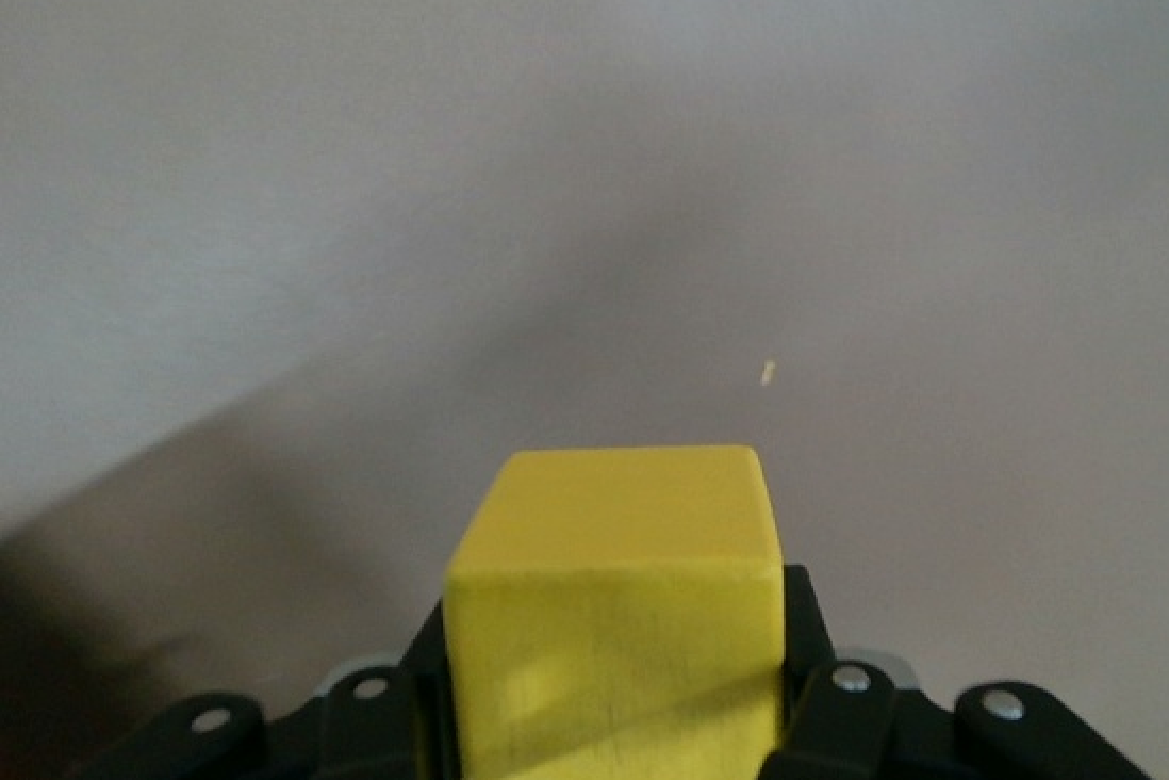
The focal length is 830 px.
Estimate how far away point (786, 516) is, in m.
0.375
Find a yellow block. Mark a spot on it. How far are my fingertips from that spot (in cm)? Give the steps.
Where the fingertips would meet: pixel (632, 604), depth ≈ 16.4 cm
Yellow block: pixel (618, 604), depth ≈ 11.5 cm
Ahead = object depth - fingertip depth = 11.5 - 16.4 = -4.9 cm
Right of the fingertips ≈ 0.1 cm
Down from the fingertips ≈ -1.8 cm
Straight-line distance = √(ahead² + right² + down²) = √((-4.9)² + 0.1² + (-1.8)²) = 5.2 cm
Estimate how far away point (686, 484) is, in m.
0.145
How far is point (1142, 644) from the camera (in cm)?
38.4
